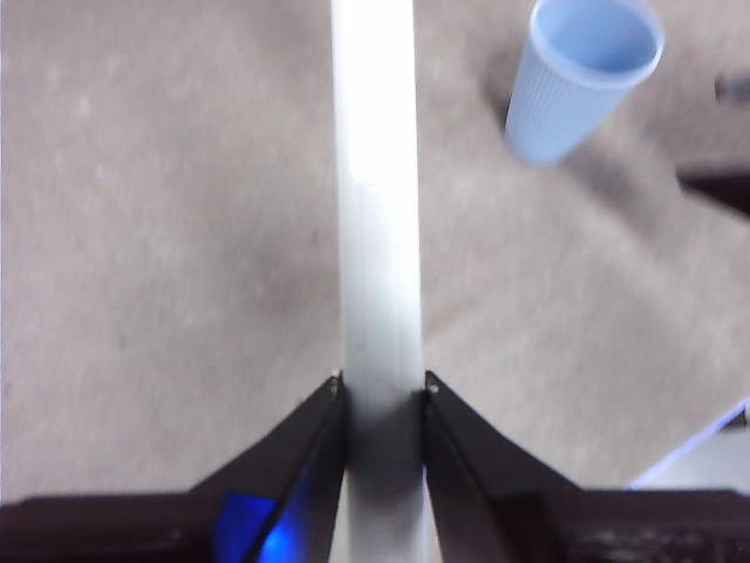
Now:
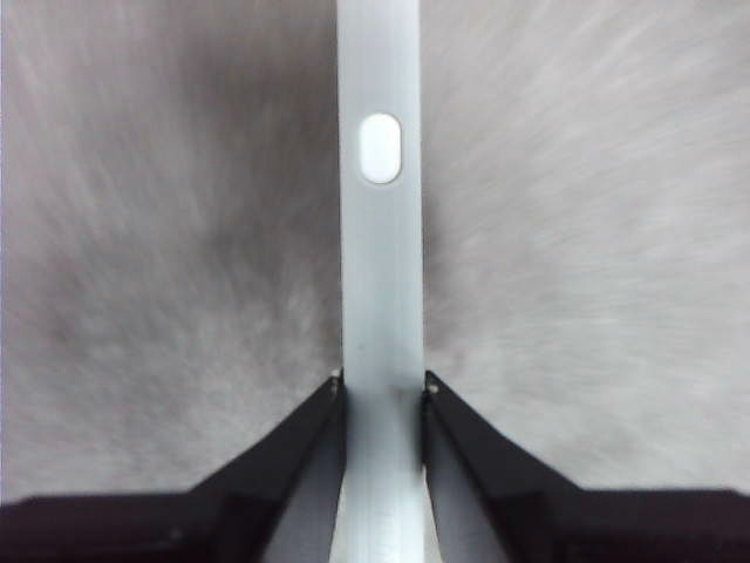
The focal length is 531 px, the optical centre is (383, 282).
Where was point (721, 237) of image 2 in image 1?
[500, 187]
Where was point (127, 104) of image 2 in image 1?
[168, 205]
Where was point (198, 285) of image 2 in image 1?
[222, 279]
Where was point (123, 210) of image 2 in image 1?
[177, 254]
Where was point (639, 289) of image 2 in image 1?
[460, 224]
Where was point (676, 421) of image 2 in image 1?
[501, 285]
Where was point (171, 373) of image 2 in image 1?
[218, 325]
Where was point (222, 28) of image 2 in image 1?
[207, 159]
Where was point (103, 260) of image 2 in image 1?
[172, 279]
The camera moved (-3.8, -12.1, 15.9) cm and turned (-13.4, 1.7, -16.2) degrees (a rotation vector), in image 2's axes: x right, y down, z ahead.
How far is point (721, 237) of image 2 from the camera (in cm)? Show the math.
Match in image 1: (500, 187)
Lens distortion: small
Without the rotation = (500, 187) rotated by (13.4, -1.7, 16.2) degrees = (532, 91)
Parallax in x = 532 − 721 = -189 px
Pixels from centre = 532 − 383 = 149 px
Depth = (focal length × move right − pixels from centre × move ahead) / parallax = (531 × (-3.8) − 149 × 15.9) / (-189) = (-2017.8 − 2369.1) / (-189) = -4386.9 / (-189) = 23.2 cm
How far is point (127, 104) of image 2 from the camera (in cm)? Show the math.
Match in image 1: (168, 205)
Lens distortion: small
Without the rotation = (168, 205) rotated by (13.4, -1.7, 16.2) degrees = (183, 4)
Parallax in y = 4 − 104 = -100 px
Pixels from centre = 4 − 282 = -278 px
Depth = (focal length × move down − pixels from centre × move ahead) / parallax = (531 × (-12.1) − (-278) × 15.9) / (-100) = (-6425.1 − (-4420.2)) / (-100) = -2004.9 / (-100) = 20.0 cm
